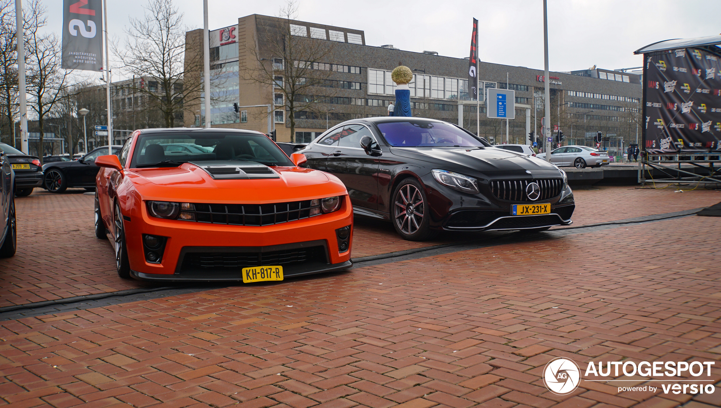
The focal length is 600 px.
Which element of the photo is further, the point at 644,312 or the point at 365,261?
the point at 365,261

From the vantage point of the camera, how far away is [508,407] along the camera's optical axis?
2639mm

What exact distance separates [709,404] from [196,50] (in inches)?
1809

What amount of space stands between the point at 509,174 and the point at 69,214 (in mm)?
8723

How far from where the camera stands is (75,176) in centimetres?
1853

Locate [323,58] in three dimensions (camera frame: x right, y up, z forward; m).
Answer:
(-4.57, 18.11, 74.31)

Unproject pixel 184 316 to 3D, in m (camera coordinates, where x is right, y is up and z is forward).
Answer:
(-1.24, -0.79, 4.21)

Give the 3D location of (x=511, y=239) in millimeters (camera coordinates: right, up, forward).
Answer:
(1937, -453, 7664)

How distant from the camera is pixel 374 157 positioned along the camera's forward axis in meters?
8.08

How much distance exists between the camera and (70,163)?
734 inches

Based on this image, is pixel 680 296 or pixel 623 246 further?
pixel 623 246

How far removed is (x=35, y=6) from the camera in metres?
29.2

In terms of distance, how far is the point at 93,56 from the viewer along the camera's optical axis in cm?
2180

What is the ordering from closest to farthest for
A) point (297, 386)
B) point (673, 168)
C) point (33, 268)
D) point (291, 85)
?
point (297, 386)
point (33, 268)
point (673, 168)
point (291, 85)

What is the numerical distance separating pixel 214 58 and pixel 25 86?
5919cm

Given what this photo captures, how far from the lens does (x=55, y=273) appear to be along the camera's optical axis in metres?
5.73

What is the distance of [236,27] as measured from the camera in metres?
74.8

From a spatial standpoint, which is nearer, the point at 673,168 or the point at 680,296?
the point at 680,296

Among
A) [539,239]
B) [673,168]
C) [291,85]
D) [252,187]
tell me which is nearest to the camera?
[252,187]

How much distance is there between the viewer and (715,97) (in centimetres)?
1578

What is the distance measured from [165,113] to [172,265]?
2964 centimetres

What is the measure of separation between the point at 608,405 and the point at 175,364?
2.18 m

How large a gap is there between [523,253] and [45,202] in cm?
1274
